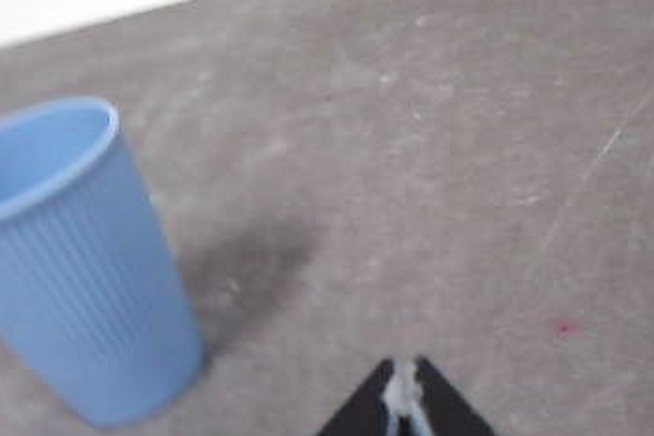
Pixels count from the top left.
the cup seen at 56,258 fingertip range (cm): 17.2
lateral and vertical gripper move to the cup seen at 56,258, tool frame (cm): 11.0 left and 3.6 down
